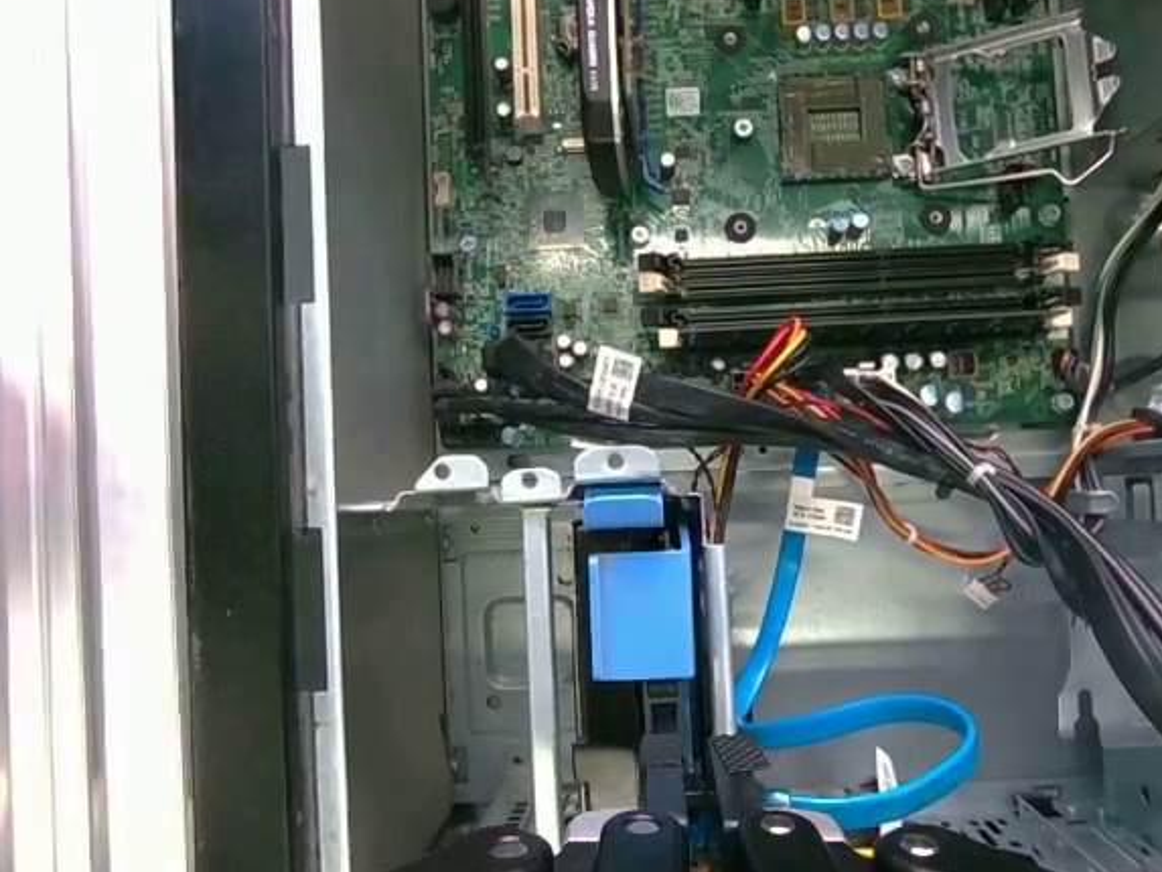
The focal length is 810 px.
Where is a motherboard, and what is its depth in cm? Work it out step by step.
Location: (682, 161)
Edge pixels: (430, 197), (1063, 197)
Apparent size = 1063 - 430 = 633 px
Real size ≈ 24.2 cm
Depth = focal length · real size / apparent size = 810 · 24.2 / 633 = 31.0 cm
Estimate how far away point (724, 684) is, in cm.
17.7
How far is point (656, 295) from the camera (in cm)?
29.7
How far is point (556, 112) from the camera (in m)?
0.31
